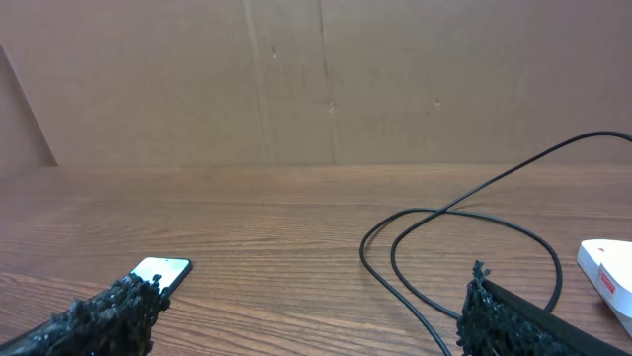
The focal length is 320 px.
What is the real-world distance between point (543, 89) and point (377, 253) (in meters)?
0.39

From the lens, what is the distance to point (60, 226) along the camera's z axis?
1.878 feet

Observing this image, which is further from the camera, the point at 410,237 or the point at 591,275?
the point at 410,237

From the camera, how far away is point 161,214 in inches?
22.33

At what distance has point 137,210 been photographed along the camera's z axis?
59.2 cm

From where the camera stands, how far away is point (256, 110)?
66.8cm

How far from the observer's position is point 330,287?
355mm

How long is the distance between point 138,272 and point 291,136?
37.6cm

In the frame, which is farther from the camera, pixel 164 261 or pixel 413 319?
pixel 164 261

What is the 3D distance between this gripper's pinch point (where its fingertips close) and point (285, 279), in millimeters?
296

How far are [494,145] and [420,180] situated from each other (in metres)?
0.15

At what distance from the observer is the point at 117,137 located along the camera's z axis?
2.660 feet

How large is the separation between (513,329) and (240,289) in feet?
1.11

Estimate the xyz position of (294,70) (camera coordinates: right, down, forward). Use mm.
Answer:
(-35, -202, 611)

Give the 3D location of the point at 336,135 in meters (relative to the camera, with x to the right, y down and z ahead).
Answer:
(0.046, -0.081, 0.641)

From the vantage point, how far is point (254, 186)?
61.9 centimetres

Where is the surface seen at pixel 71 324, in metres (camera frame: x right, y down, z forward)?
(-0.048, 0.029, 0.063)

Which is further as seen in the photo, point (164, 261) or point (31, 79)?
point (31, 79)

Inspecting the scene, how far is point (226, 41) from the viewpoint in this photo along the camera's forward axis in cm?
62.4

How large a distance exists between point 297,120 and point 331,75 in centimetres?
11.2

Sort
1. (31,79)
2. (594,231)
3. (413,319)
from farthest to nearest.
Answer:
1. (31,79)
2. (594,231)
3. (413,319)

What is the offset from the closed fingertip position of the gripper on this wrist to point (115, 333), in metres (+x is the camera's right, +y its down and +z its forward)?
(-0.047, 0.003, -0.018)

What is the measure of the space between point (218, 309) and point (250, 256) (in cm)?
8.7

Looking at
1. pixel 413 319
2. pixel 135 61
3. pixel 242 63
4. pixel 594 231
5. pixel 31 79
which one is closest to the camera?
pixel 413 319

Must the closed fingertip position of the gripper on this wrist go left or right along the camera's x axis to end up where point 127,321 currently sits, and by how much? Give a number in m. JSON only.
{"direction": "left", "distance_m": 0.046}

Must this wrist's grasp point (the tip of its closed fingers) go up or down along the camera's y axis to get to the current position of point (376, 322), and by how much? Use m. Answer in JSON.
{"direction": "down", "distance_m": 0.105}

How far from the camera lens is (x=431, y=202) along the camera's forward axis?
0.48 metres
